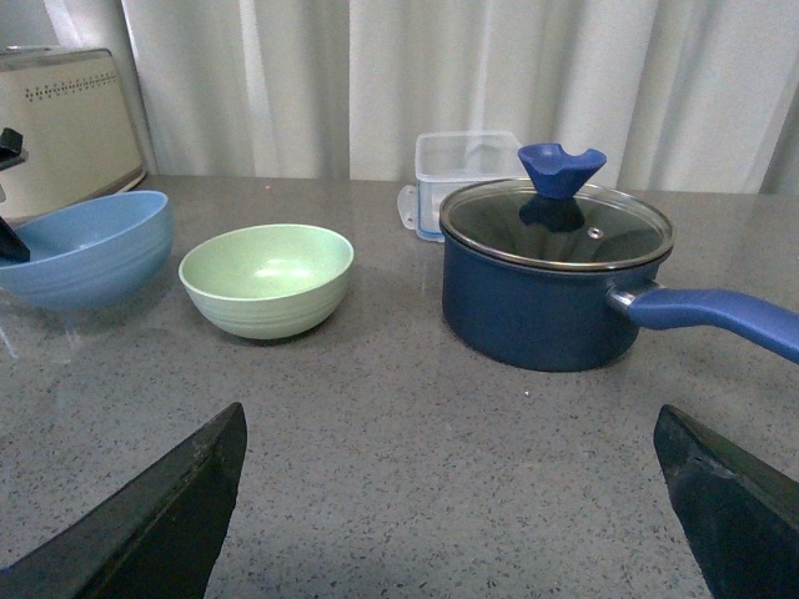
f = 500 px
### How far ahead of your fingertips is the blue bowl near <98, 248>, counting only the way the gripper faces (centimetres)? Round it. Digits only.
24

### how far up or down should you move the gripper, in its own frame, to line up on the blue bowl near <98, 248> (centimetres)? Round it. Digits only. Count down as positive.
7

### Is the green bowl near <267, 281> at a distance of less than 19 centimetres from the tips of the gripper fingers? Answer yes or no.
no

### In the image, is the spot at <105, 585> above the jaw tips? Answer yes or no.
no

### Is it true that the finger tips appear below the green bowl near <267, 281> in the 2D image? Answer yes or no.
yes

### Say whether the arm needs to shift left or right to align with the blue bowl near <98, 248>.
left

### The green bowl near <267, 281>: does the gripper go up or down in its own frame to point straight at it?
down

